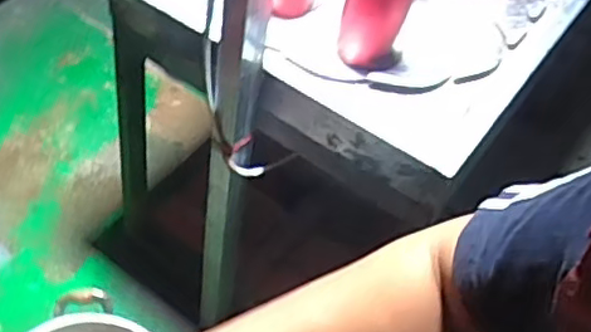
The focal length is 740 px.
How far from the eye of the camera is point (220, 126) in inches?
39.61

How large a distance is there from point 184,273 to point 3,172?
1.573ft

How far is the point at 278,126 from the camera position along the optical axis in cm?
102.0

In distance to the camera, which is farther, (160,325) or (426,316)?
(160,325)

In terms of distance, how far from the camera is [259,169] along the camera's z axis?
108.2 centimetres

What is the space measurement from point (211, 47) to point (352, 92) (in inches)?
7.81

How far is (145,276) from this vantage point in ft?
5.313

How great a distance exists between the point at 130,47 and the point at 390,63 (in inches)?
16.00

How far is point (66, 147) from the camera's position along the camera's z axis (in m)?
1.755

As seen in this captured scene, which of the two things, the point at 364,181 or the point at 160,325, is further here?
the point at 160,325

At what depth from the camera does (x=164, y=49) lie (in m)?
1.096

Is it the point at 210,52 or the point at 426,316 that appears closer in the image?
the point at 426,316

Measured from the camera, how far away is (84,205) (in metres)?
1.661

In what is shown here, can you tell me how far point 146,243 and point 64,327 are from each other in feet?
1.257

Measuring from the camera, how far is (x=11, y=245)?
1.663 m

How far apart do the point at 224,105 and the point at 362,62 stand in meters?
0.203

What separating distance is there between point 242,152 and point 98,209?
2.461 ft

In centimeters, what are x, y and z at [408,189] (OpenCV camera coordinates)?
(14.1, 3.0, 97.1)

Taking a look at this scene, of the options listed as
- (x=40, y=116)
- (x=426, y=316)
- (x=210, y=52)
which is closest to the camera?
(x=426, y=316)

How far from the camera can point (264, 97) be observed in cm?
100.2

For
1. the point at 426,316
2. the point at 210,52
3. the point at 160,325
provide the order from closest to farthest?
the point at 426,316, the point at 210,52, the point at 160,325

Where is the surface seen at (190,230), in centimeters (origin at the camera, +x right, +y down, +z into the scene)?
(-22.6, 13.9, 157.3)

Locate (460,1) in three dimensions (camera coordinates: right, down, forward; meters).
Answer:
(0.249, -0.250, 1.171)
